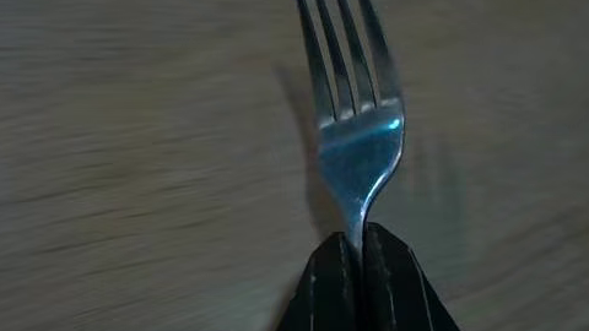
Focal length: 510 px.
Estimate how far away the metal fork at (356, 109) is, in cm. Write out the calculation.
Actual span ~ 2.0 cm
Endpoints: (316, 115), (401, 103)
Apparent span = sqrt((401 - 316)**2 + (115 - 103)**2) = 86 px
Distance from the camera = focal length * actual span / apparent span = 510 * 2.0 / 86 = 11.9 cm
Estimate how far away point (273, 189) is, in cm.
12.9
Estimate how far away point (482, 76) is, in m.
0.156
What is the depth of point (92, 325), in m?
0.108
